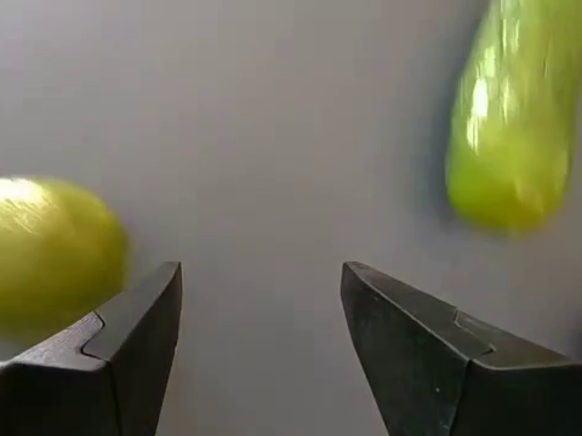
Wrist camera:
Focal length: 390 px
Which horizontal and vertical shift centers the end effector on the lime at (12, 254)?
=> left by 69 mm / up by 12 mm
